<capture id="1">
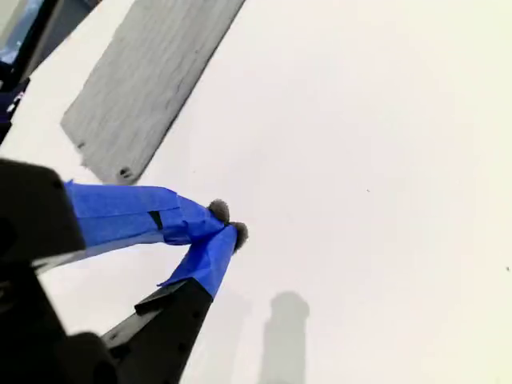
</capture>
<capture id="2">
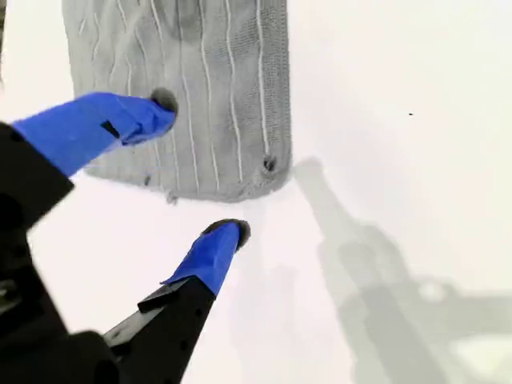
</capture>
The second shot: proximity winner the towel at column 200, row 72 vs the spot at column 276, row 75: spot at column 276, row 75
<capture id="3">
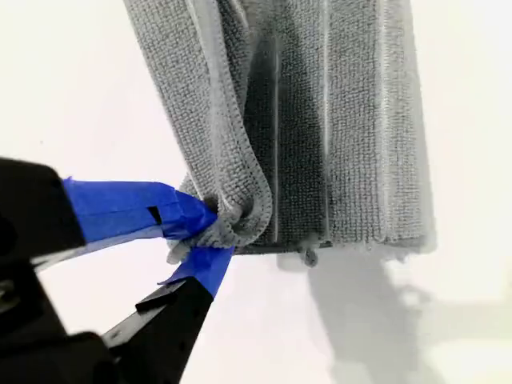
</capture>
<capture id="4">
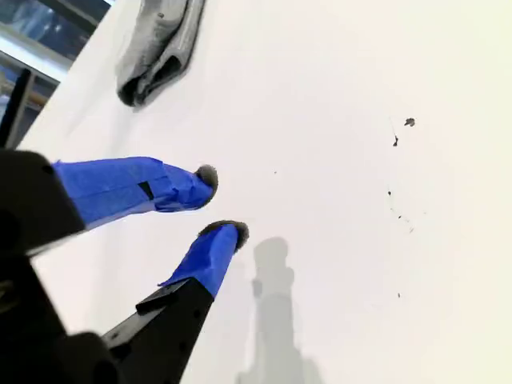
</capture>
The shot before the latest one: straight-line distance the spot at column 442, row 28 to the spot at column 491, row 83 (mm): 31
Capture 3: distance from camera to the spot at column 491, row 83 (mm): 148
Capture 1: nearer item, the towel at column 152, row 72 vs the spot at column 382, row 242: spot at column 382, row 242
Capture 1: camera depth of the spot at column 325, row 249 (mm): 187
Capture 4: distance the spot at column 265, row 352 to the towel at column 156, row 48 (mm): 301
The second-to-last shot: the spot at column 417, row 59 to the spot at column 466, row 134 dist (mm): 38
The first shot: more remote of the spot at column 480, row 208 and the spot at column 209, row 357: spot at column 209, row 357
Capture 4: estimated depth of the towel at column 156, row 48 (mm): 348
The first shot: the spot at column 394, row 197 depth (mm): 173
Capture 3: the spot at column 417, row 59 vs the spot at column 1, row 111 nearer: spot at column 417, row 59
